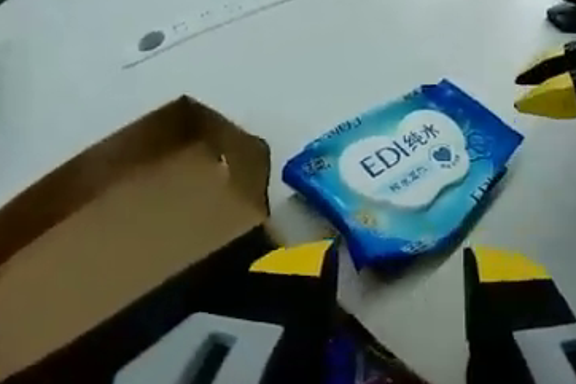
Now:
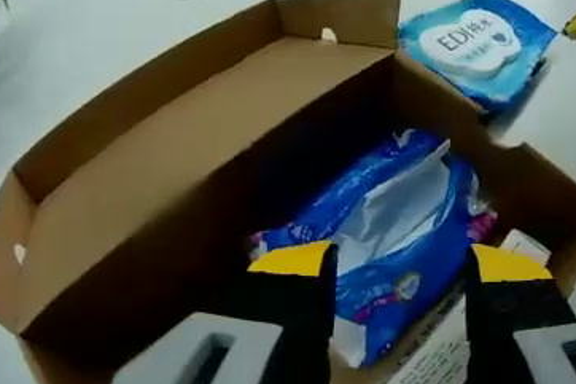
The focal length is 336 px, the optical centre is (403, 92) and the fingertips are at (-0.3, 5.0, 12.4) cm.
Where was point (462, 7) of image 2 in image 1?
[405, 108]
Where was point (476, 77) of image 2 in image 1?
[402, 212]
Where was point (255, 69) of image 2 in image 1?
[166, 181]
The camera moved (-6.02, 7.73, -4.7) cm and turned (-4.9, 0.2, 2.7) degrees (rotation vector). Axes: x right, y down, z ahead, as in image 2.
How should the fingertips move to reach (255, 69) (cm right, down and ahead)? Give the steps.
In image 1: (166, 181)
Lens distortion: too large to triangulate
Depth by eye: about 23.8 cm
Right of the camera: about -11.3 cm
Down from the camera: about -1.8 cm
From the fingertips = (right, down, depth) - fingertips = (-11.3, -1.8, 23.8) - (-0.3, 5.0, 12.4) = (-11.0, -6.8, 11.4) cm
Between the fingers? no
